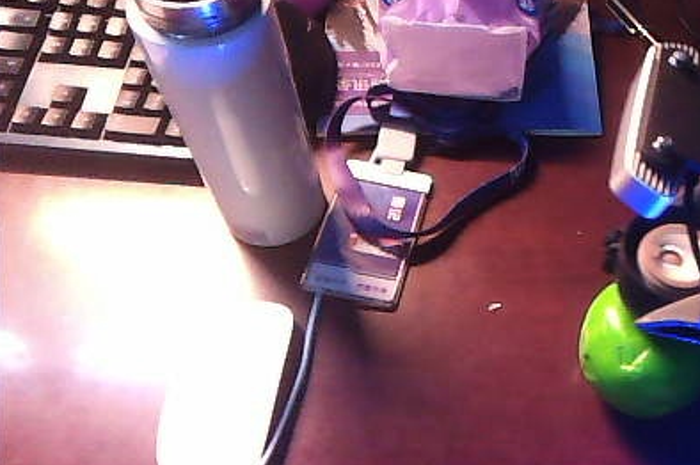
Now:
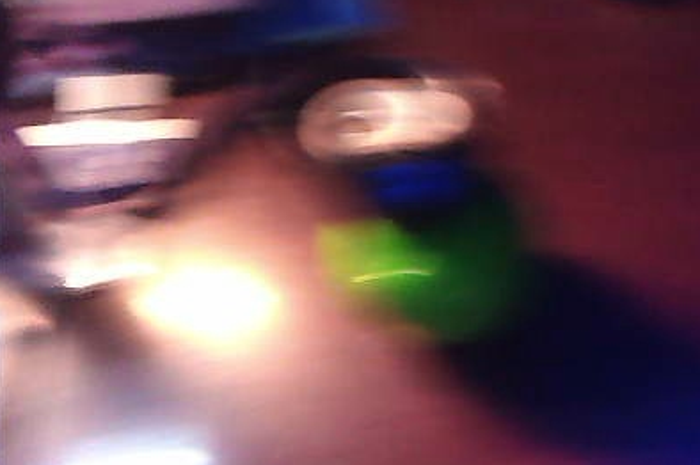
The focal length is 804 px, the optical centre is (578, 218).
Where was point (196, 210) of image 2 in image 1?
[465, 261]
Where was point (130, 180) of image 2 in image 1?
[421, 225]
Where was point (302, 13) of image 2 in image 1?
[558, 116]
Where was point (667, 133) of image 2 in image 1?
out of view
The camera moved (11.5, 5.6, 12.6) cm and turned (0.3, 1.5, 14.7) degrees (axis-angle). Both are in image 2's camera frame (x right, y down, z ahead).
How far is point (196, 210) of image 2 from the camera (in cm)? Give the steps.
In image 1: (465, 261)
Lens distortion: small
With the camera's turn undone = (465, 261) rotated by (-0.3, -1.5, -14.7) degrees = (459, 295)
Parallax in x = 459 − 196 = 263 px
Pixels from centre = 459 − 578 = -119 px
Depth = (focal length × move right − pixels from centre × move ahead) / parallax = (804 × 11.5 − (-119) × 12.6) / 263 = (9246 − (-1499.4)) / 263 = 10745.4 / 263 = 40.9 cm
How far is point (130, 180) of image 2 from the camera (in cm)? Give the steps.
In image 1: (421, 225)
Lens distortion: small
With the camera's turn undone = (421, 225) rotated by (-0.3, -1.5, -14.7) degrees = (407, 272)
Parallax in x = 407 − 130 = 277 px
Pixels from centre = 407 − 578 = -171 px
Depth = (focal length × move right − pixels from centre × move ahead) / parallax = (804 × 11.5 − (-171) × 12.6) / 277 = (9246 − (-2154.6)) / 277 = 11400.6 / 277 = 41.2 cm
